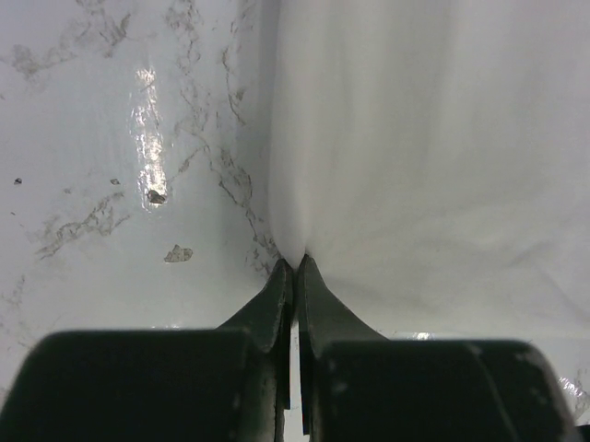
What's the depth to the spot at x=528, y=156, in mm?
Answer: 150 millimetres
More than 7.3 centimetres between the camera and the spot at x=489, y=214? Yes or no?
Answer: yes
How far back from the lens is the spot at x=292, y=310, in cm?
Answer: 9.6 centimetres
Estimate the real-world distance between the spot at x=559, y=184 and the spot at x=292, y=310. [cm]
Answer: 13.8 centimetres
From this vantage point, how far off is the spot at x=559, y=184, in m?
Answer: 0.158 metres
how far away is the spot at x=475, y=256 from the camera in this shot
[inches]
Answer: 6.5 inches
